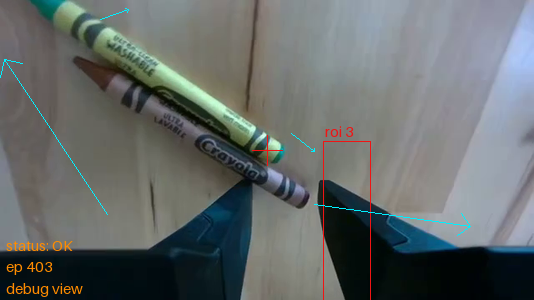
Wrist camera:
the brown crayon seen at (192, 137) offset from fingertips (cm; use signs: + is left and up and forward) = 3.6, 2.7, -0.8
